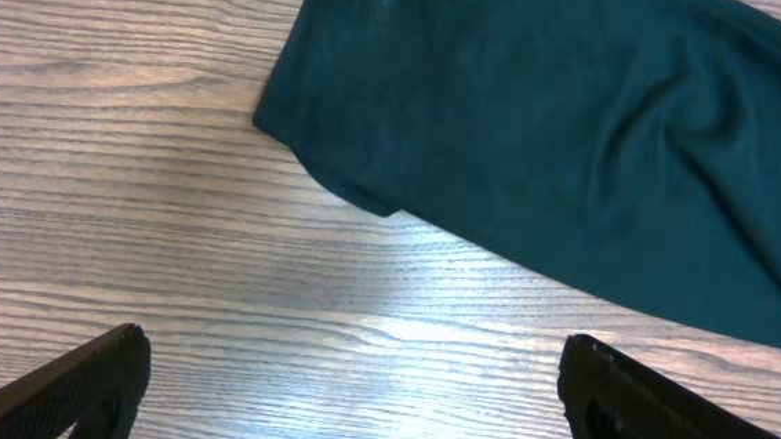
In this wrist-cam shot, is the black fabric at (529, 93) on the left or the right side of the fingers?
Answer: Hmm, right.
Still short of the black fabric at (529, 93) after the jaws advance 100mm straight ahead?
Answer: Yep
